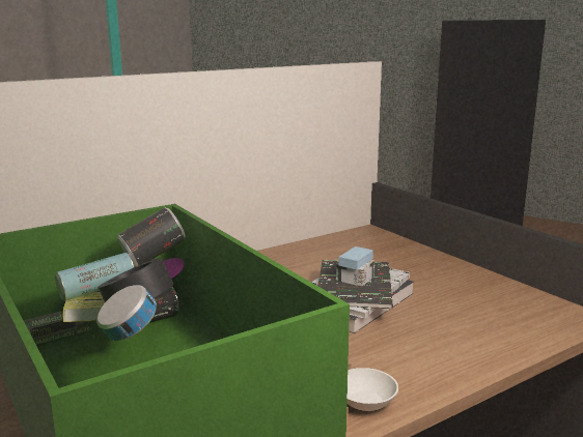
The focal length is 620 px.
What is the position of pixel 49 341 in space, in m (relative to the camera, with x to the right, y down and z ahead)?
(-0.465, 0.236, 1.174)

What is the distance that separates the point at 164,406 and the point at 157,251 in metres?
0.472

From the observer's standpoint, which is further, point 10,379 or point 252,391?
point 10,379

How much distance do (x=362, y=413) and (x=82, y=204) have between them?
77.9 centimetres

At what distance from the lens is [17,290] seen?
1.176 meters

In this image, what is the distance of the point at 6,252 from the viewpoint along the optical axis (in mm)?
1147

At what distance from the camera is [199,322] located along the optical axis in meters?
1.268

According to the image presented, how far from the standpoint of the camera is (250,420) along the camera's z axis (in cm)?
80.6

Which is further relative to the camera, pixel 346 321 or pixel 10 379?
pixel 10 379

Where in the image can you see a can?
(90, 275)

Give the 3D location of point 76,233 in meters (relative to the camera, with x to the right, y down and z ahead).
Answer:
(-0.427, 0.030, 1.212)

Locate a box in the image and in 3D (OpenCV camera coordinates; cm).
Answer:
(355, 274), at (13.6, 12.0, 131.7)

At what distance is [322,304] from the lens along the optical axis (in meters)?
0.890

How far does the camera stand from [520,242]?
57.07 inches

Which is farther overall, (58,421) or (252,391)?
(252,391)

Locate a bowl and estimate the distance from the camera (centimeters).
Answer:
(370, 388), 103.4 centimeters

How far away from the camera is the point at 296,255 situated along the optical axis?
1641 mm

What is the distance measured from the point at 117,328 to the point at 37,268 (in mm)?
406

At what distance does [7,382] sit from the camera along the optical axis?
101.4 centimetres

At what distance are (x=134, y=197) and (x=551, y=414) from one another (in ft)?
3.621
